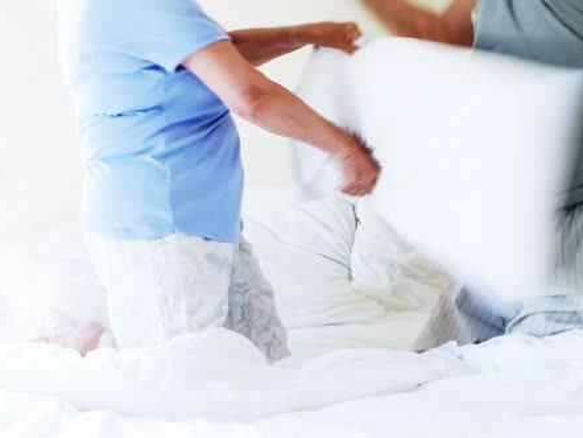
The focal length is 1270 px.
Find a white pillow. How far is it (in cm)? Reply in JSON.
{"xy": [451, 152], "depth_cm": 258.6}
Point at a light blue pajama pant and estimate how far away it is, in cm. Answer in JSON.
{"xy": [571, 285], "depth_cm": 273.3}
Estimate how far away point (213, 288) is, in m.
2.684
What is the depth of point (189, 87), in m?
2.590
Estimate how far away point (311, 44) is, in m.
2.852
